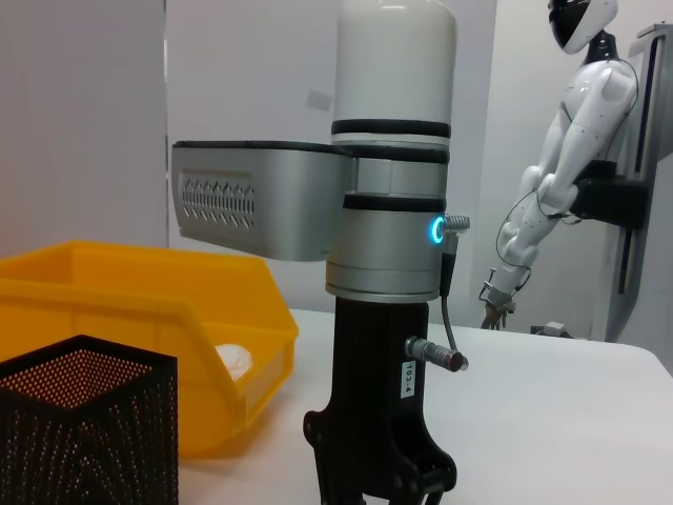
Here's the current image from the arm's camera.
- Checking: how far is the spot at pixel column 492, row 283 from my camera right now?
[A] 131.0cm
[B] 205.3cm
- B
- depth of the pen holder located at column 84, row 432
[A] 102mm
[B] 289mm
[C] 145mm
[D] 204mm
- B
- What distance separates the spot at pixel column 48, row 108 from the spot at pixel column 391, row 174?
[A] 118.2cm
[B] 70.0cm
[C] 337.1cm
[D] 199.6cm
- B
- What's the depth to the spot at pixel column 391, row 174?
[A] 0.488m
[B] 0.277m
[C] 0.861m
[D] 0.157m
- B
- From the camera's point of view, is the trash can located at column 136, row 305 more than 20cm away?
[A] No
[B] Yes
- B
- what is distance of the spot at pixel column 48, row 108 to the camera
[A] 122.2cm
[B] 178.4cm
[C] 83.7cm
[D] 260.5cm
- C
